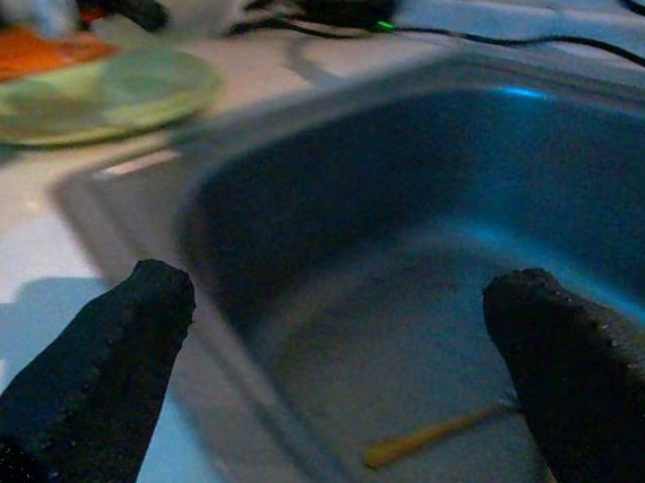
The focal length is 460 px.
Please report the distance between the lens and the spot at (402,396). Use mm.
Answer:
It's about 360 millimeters away.
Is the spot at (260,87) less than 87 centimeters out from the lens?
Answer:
yes
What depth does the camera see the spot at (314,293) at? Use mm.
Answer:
It's 423 millimeters away.
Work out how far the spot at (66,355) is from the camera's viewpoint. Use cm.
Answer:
It's 6.4 centimeters away.
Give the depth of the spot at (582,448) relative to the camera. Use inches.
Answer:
It's roughly 2.9 inches from the lens.
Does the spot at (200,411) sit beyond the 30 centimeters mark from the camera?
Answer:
no
